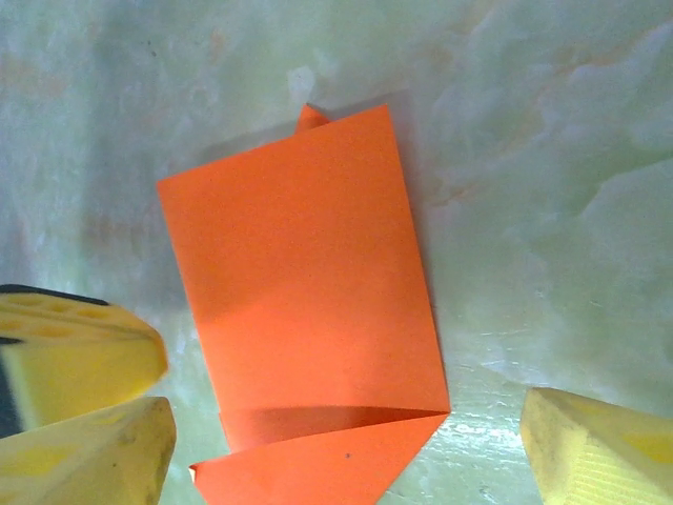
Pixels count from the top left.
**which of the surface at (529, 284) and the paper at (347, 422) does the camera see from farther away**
the paper at (347, 422)

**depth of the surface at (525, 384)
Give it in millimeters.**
roughly 115 mm

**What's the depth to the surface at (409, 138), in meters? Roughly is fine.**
roughly 0.13 m

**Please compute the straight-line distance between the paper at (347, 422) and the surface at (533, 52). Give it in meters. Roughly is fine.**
roughly 0.13 m

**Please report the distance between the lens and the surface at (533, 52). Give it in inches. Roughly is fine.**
roughly 4 in

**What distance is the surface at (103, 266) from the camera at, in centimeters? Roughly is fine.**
roughly 26 cm

